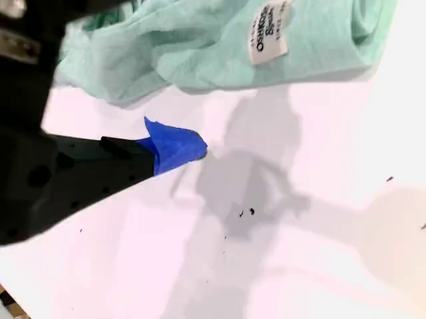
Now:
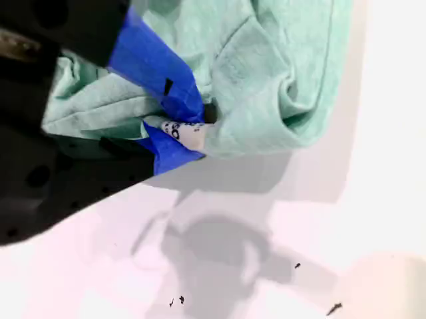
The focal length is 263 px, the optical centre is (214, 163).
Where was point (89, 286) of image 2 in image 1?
[153, 210]
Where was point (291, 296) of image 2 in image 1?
[385, 219]
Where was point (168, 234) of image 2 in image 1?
[239, 160]
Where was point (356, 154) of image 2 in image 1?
out of view
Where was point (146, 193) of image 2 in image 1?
[213, 117]
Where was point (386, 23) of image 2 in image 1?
out of view
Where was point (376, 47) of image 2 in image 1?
out of view
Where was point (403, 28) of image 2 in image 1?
out of view
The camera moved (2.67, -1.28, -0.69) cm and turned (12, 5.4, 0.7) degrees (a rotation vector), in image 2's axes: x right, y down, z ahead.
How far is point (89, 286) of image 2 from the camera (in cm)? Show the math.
Match in image 1: (153, 210)
Lens distortion: small
Corrected for the turn = (153, 210) rotated by (-12, -5.4, -0.7) degrees = (122, 273)
Parallax in x = 122 - 89 = 33 px
Pixels from centre = 122 - 214 = -92 px
Depth = (focal length × move right - pixels from centre × move ahead) / parallax = (263 × 2.67 - (-92) × (-0.69)) / 33 = (702.21 - 63.48) / 33 = 638.73 / 33 = 19.4 cm
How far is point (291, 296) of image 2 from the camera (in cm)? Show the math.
Match in image 1: (385, 219)
Lens distortion: small
Corrected for the turn = (385, 219) rotated by (-12, -5.4, -0.7) degrees = (363, 273)
Parallax in x = 363 - 291 = 72 px
Pixels from centre = 363 - 214 = 149 px
Depth = (focal length × move right - pixels from centre × move ahead) / parallax = (263 × 2.67 - 149 × (-0.69)) / 72 = (702.21 - (-102.81)) / 72 = 805.02 / 72 = 11.2 cm
